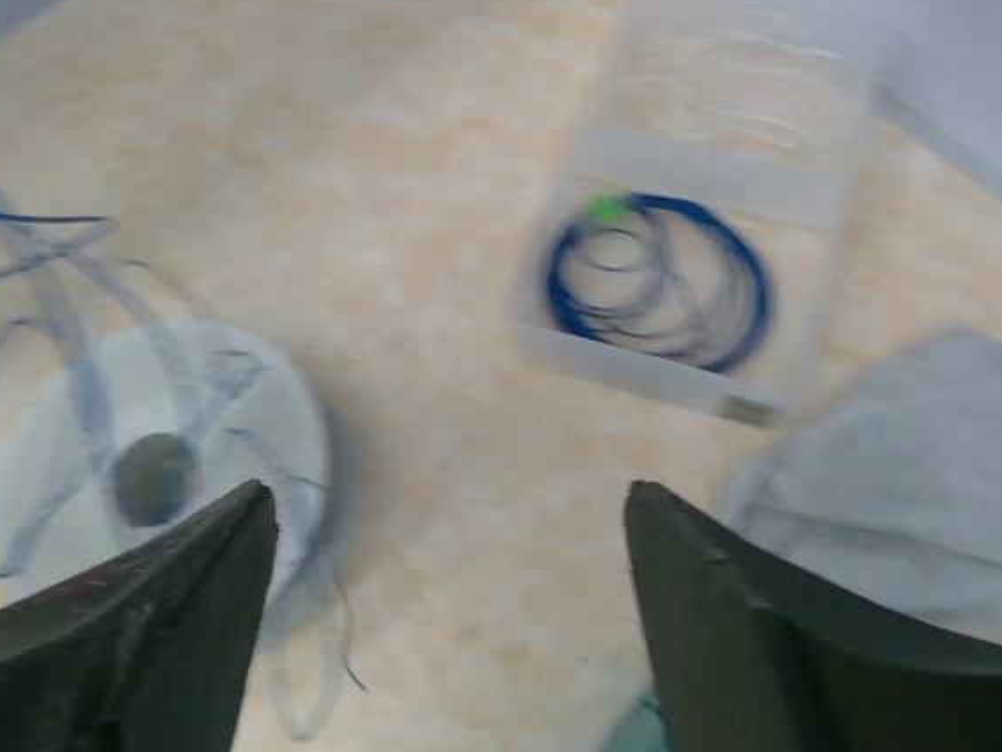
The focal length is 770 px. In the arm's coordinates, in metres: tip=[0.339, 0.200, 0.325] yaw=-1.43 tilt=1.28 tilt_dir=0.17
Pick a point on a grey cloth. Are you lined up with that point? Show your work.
Grey cloth: at (985, 495)
Where the gripper would land if lowered straight down: (518, 643)
Error right in the picture ~ 0.241 m
Error up in the picture ~ 0.063 m
Picture right, in the arm's axes = (cos(yaw), sin(yaw)) = (cos(-1.43), sin(-1.43)) = (0.140, -0.990)
Picture up, in the arm's axes = (-sin(yaw), cos(yaw)) = (0.990, 0.140)
Move = error right * picture right + error up * picture up = 0.241 * (0.140, -0.990) + 0.063 * (0.990, 0.140) = (0.096, -0.230) m
New position = tip + move = (0.339, 0.200) + (0.096, -0.230) = (0.435, -0.030) m
Length of the move = sqrt(0.096**2 + (-0.230)**2) = 0.249 m
Lined up (within 0.02 m)? 0.249 >= 0.02, so no
